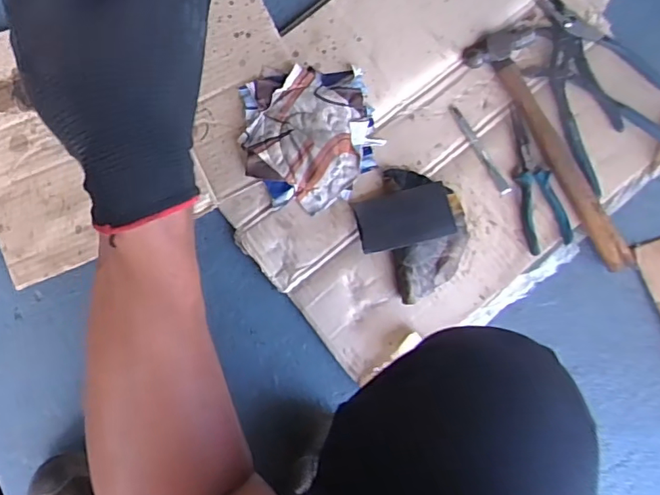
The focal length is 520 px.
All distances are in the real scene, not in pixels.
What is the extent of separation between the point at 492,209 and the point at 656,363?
29.4 cm

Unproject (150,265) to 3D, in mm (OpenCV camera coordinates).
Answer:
(-83, 9, 230)

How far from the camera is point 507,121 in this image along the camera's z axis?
0.722 meters

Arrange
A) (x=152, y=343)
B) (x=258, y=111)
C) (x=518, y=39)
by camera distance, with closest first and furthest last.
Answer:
(x=152, y=343)
(x=258, y=111)
(x=518, y=39)

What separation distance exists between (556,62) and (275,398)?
59.2 centimetres

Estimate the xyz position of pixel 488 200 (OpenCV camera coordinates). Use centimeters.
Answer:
(20.7, -6.5, 72.5)

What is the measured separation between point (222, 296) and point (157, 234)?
446mm

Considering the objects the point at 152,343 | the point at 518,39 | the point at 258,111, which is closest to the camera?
the point at 152,343

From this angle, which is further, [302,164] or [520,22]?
[520,22]

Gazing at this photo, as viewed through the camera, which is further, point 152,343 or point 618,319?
point 618,319

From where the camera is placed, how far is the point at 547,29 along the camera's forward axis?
2.458ft

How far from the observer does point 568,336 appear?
751 mm

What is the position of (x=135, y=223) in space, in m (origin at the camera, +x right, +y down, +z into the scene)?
(-0.085, -0.011, 0.218)

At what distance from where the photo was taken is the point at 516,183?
72.7cm

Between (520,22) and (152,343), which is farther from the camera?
(520,22)

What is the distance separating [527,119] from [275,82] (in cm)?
34.0

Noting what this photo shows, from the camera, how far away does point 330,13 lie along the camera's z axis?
689 millimetres

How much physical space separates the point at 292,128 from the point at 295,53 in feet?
0.343

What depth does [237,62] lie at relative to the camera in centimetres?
65.7

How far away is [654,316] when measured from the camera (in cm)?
78.4

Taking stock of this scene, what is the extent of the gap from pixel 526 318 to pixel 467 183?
7.68 inches

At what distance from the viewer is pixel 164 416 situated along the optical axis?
0.941 feet

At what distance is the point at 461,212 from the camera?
706 mm
